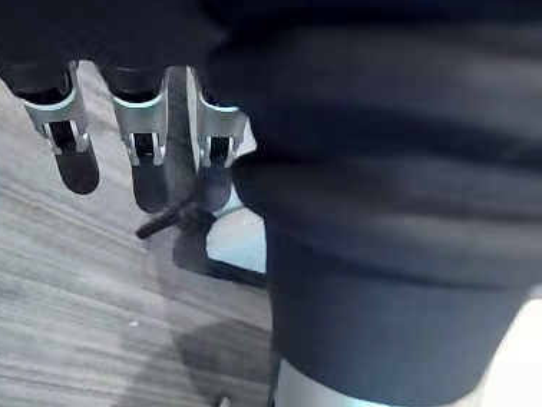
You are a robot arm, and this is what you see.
* **farther item, the point at (58, 380) vs the point at (174, 261):** point at (174, 261)
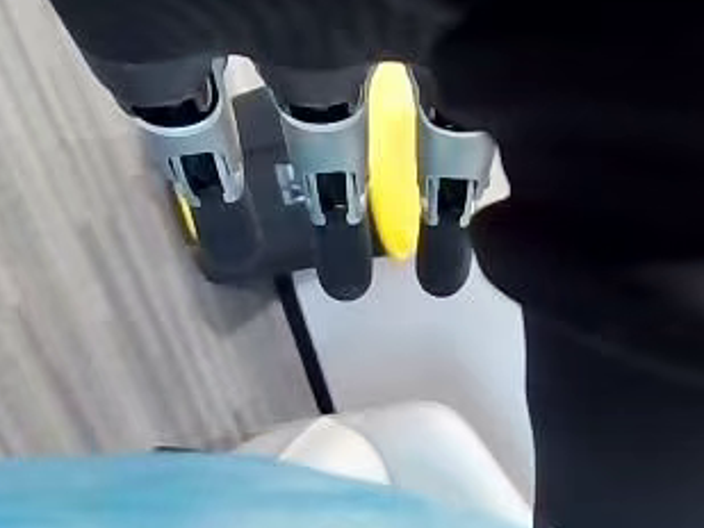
* **farther item, the point at (420, 62) vs the point at (30, 249):** point at (30, 249)
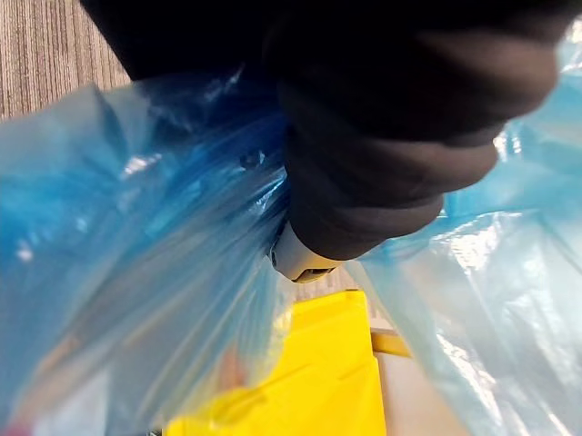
* **farther item, the point at (85, 389) vs the point at (50, 126):** point at (85, 389)
